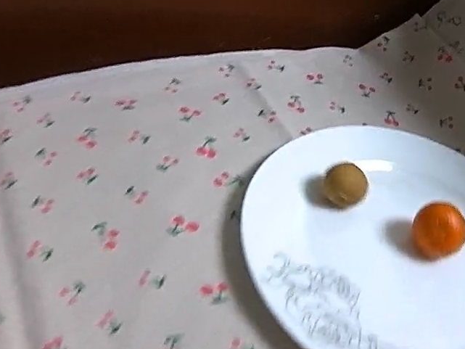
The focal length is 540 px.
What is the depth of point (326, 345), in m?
0.252
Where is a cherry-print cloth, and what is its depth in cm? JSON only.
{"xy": [24, 247], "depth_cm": 27.0}
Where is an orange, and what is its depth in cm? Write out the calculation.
Location: (439, 224)
Opposite edges: (429, 203), (447, 255)
Apparent span = √((447 - 429)² + (255 - 203)²) = 55 px
True span ≈ 3.2 cm
Depth = focal length · true span / apparent span = 540 · 3.2 / 55 = 31.4 cm
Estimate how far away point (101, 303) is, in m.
0.260
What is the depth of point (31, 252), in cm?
26.9
